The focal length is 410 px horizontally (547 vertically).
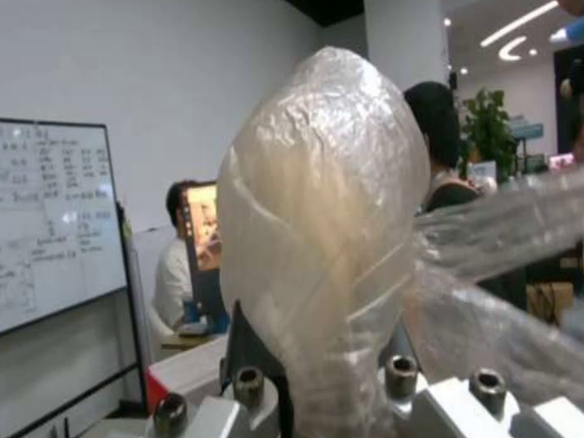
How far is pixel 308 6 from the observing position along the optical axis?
233.47 inches

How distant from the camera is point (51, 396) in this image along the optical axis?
98.48 inches

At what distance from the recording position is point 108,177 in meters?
2.771

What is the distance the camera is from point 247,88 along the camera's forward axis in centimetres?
458.1

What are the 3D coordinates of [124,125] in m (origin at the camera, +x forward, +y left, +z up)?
(3.012, 1.256, 0.523)

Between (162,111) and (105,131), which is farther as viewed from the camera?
(162,111)

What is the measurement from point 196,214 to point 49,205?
4.650 feet

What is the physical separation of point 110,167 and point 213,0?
1.974 metres

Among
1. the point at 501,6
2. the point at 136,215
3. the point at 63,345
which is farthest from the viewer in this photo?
the point at 501,6

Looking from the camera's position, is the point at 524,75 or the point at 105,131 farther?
the point at 524,75

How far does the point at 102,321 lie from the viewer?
2917 mm

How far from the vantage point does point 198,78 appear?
3.828 meters

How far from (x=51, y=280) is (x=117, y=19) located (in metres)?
1.570

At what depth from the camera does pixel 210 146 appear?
3.919 metres

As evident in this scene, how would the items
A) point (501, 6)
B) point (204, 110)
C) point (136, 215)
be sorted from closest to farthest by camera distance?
1. point (136, 215)
2. point (204, 110)
3. point (501, 6)

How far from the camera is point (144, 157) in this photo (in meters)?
3.161

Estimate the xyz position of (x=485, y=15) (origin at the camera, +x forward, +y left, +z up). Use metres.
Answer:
(5.512, -2.493, 1.967)

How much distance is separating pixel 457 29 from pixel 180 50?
3.906 meters

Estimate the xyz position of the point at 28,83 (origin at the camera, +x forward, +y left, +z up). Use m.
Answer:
(2.392, 1.589, 0.612)

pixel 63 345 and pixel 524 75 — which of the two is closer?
pixel 63 345

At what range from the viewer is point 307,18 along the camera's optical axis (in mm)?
6220

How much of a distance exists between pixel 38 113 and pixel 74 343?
1.159 meters

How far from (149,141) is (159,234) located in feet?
1.929
